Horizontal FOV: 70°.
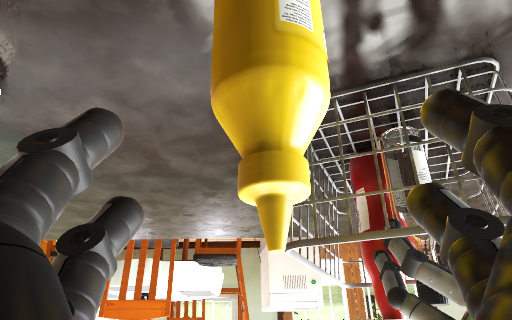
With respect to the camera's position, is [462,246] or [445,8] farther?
[445,8]

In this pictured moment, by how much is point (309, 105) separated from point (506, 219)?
0.181 meters

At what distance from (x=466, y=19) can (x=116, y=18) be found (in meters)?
0.266

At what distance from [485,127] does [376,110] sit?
30.6 centimetres

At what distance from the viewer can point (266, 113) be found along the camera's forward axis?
163 millimetres

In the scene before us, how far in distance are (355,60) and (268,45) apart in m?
0.179

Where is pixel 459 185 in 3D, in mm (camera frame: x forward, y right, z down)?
(275, 153, 19)

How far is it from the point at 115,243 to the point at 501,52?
342 mm

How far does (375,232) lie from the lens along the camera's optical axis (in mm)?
282

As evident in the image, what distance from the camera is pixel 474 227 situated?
0.375 ft

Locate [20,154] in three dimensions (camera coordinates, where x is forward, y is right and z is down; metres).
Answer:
(0.098, -0.063, -0.001)

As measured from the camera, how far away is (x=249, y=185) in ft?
0.513

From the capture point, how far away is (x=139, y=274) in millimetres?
2379

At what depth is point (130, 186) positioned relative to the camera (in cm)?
56.8

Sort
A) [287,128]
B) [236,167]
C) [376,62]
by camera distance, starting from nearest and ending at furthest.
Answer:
[287,128], [376,62], [236,167]

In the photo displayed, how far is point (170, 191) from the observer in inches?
23.24

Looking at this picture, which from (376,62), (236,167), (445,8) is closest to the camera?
(445,8)

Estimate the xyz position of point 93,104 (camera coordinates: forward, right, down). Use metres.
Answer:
(0.373, -0.165, -0.056)

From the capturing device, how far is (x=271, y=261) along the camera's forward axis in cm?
346.0

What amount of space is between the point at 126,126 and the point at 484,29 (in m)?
0.354

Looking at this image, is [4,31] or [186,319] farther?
[186,319]

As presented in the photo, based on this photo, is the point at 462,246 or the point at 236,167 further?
the point at 236,167

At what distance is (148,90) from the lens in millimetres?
354
